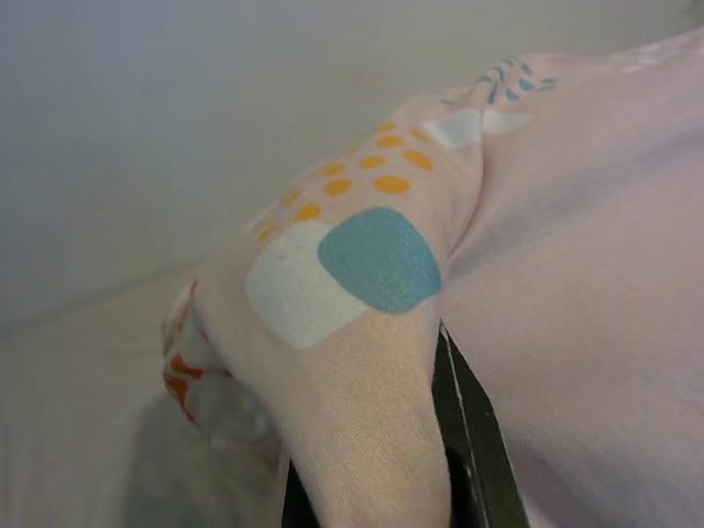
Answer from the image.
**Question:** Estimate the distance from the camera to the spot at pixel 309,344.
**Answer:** 7.0 cm

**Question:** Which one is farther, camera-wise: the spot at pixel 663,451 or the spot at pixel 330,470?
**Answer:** The spot at pixel 663,451

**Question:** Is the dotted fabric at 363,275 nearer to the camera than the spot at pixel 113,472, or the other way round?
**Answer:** The dotted fabric at 363,275

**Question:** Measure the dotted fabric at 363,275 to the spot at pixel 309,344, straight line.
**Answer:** 1.5 cm

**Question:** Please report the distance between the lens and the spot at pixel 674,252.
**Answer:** 11.1 cm

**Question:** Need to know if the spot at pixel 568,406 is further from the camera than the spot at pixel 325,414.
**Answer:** Yes

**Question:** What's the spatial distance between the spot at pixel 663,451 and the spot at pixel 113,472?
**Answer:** 56.0 cm

